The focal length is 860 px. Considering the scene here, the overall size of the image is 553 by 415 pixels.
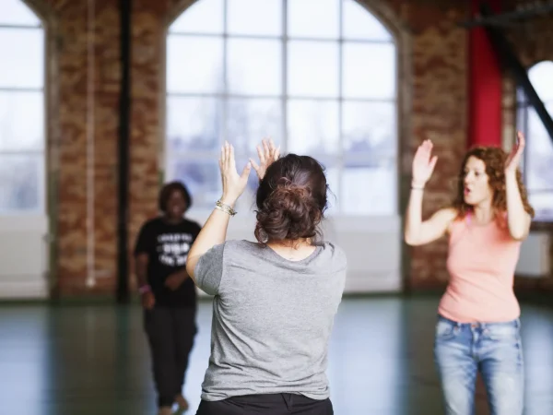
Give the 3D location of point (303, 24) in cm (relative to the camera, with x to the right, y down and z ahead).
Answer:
(36, -240, 1134)

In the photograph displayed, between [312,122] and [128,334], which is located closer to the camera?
[128,334]

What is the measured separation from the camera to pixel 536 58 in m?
11.3

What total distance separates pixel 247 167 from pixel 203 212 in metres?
8.87

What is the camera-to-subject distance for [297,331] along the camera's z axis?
2037 mm

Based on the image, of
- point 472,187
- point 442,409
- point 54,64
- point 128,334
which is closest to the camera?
point 472,187

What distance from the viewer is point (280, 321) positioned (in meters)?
2.02

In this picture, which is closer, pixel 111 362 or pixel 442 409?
pixel 442 409

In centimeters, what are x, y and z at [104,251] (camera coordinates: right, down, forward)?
(-210, 54, 1055)

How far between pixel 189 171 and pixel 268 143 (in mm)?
8824

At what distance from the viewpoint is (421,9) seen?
11.7 m

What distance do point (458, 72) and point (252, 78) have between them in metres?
2.86

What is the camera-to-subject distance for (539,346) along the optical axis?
7246 millimetres

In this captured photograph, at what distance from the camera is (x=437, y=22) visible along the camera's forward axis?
1170 centimetres

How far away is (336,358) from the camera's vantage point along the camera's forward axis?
21.5 feet

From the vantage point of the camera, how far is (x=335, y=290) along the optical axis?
6.86 feet

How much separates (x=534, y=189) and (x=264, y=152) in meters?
9.77

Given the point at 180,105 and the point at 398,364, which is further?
the point at 180,105

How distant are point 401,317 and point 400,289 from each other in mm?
2470

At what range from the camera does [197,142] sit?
11008mm

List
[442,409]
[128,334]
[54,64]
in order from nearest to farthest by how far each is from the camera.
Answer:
[442,409] → [128,334] → [54,64]

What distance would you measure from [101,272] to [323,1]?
15.0 feet

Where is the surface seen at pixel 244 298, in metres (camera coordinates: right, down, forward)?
(-0.07, 0.21, 2.00)
